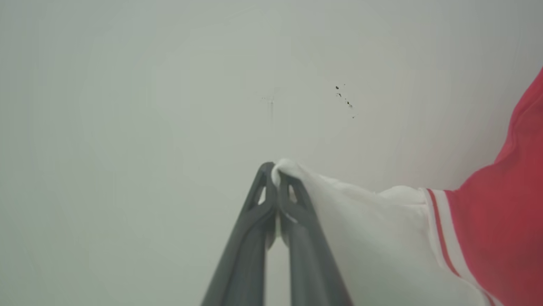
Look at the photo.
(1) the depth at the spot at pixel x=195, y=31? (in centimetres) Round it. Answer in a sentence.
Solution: Relative to the camera, the spot at pixel x=195, y=31 sits at a depth of 37 centimetres.
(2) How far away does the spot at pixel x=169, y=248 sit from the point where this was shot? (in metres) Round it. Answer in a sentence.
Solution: Looking through the camera, the spot at pixel x=169, y=248 is about 0.37 metres away.
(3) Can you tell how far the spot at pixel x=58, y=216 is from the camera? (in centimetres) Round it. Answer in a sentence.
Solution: Measured from the camera, the spot at pixel x=58, y=216 is 37 centimetres away.
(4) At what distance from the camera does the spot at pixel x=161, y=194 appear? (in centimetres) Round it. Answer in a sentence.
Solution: The spot at pixel x=161, y=194 has a depth from the camera of 36 centimetres.
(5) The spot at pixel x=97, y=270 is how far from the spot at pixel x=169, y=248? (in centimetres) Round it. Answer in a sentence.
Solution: The Euclidean distance from the spot at pixel x=169, y=248 to the spot at pixel x=97, y=270 measures 10 centimetres.
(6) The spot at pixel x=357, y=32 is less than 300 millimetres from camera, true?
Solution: no
